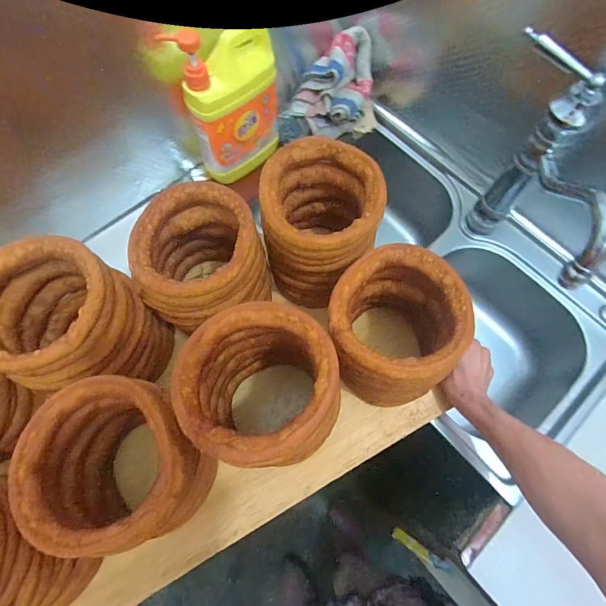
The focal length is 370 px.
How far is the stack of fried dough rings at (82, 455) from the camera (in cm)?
42.0
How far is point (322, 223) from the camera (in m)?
0.46
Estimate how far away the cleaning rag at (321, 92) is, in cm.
72.5
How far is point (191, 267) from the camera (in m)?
0.44
